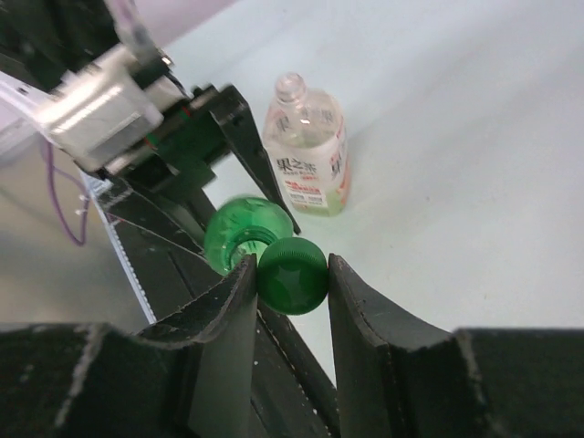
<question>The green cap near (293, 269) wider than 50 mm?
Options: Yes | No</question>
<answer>No</answer>
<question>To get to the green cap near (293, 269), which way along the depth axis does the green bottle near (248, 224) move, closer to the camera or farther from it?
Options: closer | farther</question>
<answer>closer</answer>
